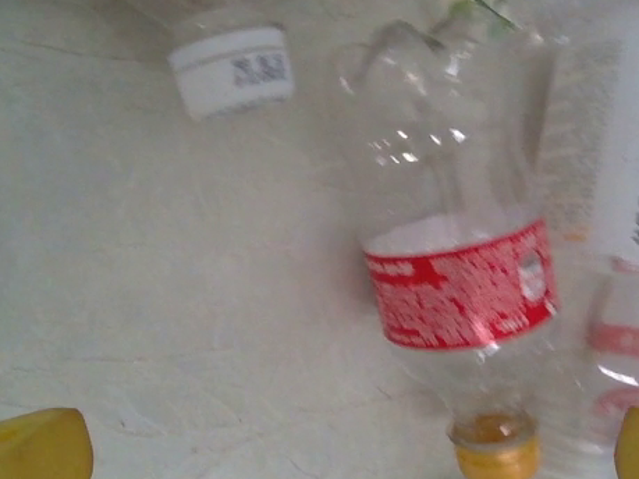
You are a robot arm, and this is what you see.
Check whether the camera can see a red-label bottle.
Answer: Yep.
More than 47 centimeters between the camera and the spot at 298,340?
Answer: Nope.
Based on this photo, what's the distance between the spot at 223,333 and the spot at 294,210? Give it in centimetres.
Answer: 5 centimeters.
